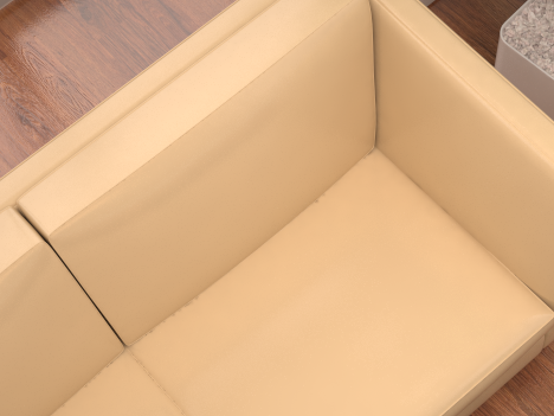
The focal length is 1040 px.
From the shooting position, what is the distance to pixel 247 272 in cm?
239

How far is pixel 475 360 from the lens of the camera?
2.22 meters

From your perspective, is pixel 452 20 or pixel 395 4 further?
pixel 452 20

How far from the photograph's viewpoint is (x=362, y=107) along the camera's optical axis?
2.37m

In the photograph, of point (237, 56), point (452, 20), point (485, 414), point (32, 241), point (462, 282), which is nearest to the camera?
point (32, 241)

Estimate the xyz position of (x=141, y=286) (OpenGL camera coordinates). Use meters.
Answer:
(-0.28, -0.16, -2.21)

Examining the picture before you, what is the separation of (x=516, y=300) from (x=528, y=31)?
2.67 ft

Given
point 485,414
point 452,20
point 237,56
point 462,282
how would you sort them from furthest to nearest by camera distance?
point 452,20 → point 485,414 → point 462,282 → point 237,56

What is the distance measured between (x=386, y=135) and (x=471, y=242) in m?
0.32

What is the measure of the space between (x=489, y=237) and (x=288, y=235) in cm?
46

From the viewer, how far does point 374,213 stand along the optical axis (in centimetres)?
243

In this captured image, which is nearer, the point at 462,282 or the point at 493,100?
the point at 493,100

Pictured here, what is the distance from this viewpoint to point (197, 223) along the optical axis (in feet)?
7.17

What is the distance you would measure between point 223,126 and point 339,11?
0.33 m

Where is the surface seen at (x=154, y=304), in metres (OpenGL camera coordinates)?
(-0.27, -0.21, -2.28)

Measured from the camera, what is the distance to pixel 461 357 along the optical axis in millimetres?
2227

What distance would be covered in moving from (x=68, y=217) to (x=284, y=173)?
502 mm

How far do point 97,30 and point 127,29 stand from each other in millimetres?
87

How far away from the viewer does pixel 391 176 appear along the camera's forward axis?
2.48 metres

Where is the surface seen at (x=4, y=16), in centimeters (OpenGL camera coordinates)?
(-80, 55, -329)

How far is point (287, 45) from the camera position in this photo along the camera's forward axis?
213 cm

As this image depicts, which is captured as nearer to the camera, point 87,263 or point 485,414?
point 87,263

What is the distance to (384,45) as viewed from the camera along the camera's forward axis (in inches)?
89.0
